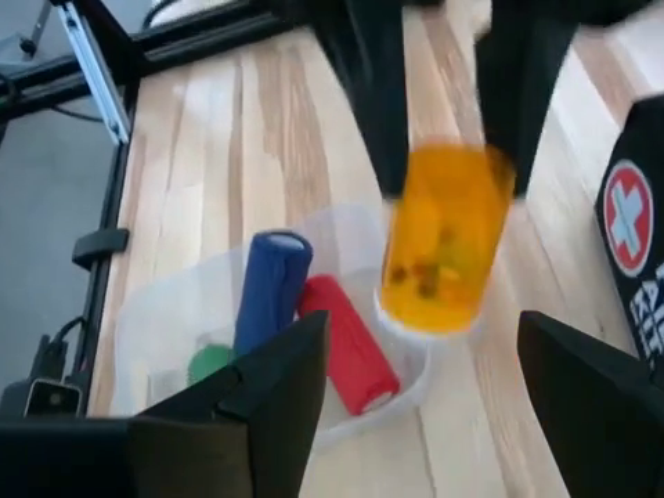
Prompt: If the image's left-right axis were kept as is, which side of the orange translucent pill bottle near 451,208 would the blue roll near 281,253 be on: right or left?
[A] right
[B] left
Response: B

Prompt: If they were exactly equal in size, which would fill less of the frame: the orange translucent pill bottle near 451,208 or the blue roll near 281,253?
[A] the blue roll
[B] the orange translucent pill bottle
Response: A

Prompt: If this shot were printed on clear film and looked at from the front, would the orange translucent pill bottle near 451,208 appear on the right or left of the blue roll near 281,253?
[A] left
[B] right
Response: B

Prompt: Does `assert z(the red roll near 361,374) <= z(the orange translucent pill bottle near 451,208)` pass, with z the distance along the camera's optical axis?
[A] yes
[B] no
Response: B

